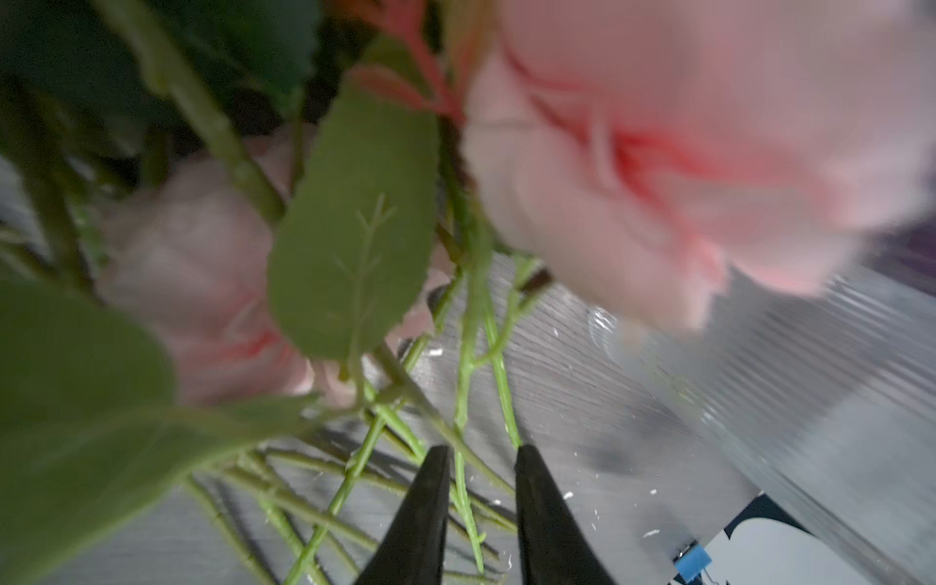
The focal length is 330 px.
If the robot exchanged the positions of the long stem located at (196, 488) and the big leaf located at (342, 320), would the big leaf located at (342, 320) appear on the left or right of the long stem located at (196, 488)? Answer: Left
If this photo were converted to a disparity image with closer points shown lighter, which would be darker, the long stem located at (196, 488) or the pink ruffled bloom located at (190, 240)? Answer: The long stem
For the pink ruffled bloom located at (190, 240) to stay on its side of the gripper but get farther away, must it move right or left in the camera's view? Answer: Left
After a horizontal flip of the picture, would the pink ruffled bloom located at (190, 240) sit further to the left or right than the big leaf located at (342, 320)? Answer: Right
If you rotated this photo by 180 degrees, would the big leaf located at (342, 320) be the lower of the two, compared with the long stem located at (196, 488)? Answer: Yes
